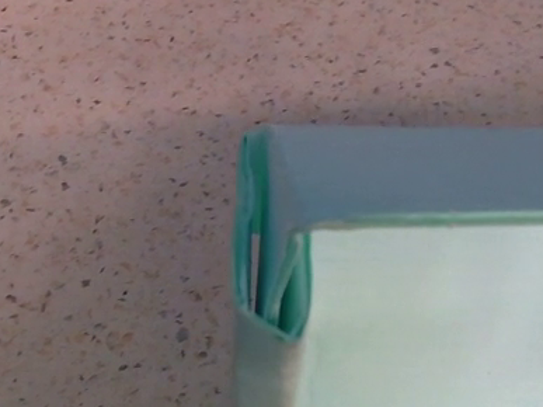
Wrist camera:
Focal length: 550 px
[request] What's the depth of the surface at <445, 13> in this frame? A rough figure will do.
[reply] 27 cm
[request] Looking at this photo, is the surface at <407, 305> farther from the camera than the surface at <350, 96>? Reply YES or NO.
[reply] NO
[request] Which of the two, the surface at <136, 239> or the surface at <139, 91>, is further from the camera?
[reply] The surface at <139, 91>
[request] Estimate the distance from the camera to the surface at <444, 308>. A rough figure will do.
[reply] 10 cm
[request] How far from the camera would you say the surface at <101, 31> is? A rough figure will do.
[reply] 24 cm
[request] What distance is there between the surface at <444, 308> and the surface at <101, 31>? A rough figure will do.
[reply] 20 cm
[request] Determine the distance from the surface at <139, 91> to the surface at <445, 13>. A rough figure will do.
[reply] 15 cm
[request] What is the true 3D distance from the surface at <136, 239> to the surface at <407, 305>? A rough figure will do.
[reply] 12 cm
